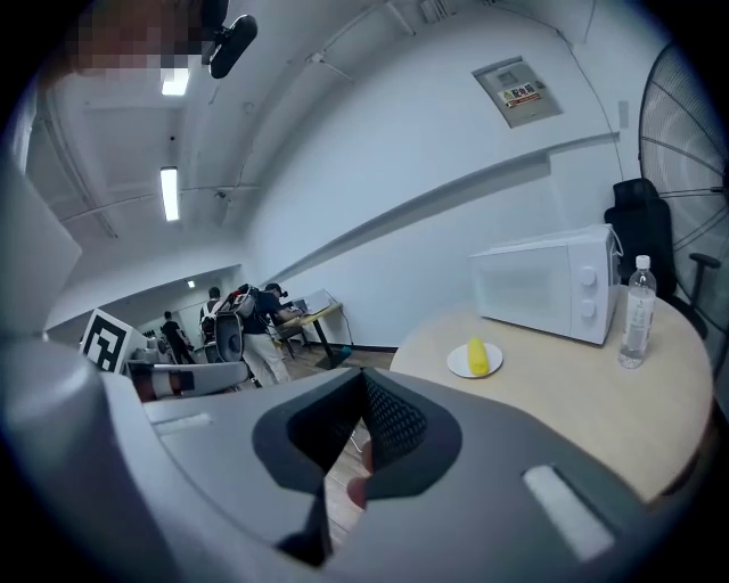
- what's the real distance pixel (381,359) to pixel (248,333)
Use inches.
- 56.7 inches.
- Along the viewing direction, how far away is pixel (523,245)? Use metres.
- 0.382 metres.
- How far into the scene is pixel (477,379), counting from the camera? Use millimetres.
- 350 millimetres.
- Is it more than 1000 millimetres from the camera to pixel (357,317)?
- Yes.
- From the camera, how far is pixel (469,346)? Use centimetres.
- 44.0 centimetres.
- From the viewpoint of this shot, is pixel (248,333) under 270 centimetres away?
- Yes.
